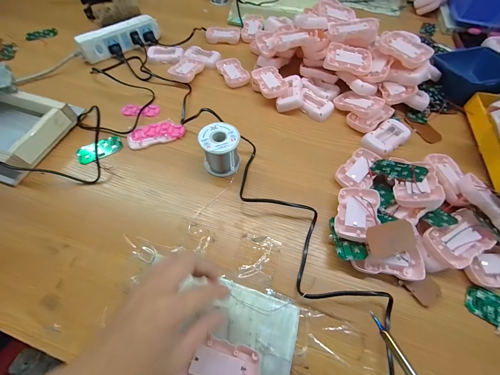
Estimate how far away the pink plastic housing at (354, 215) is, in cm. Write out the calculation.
Endpoints: (357, 187), (357, 242)
Actual size ≈ 7.7 cm
Size in the image = 242 - 187 = 55 px
Focal length ≈ 220 px
Distance from the camera = focal length · actual size / size in the image = 220 · 7.7 / 55 = 30.8 cm
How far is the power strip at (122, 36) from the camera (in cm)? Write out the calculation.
Endpoints: (79, 51), (158, 25)
Actual size ≈ 20.2 cm
Size in the image = √((158 - 79)² + (51 - 25)²) = 83 px
Distance from the camera = focal length · actual size / size in the image = 220 · 20.2 / 83 = 53.5 cm
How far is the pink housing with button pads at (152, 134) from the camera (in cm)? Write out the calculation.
Endpoints: (127, 141), (184, 127)
Actual size ≈ 11.2 cm
Size in the image = √((184 - 127)² + (141 - 127)²) = 59 px
Distance from the camera = focal length · actual size / size in the image = 220 · 11.2 / 59 = 41.8 cm
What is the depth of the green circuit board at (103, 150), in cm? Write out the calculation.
Endpoints: (77, 158), (121, 141)
Actual size ≈ 8.6 cm
Size in the image = √((121 - 77)² + (158 - 141)²) = 47 px
Distance from the camera = focal length · actual size / size in the image = 220 · 8.6 / 47 = 40.3 cm
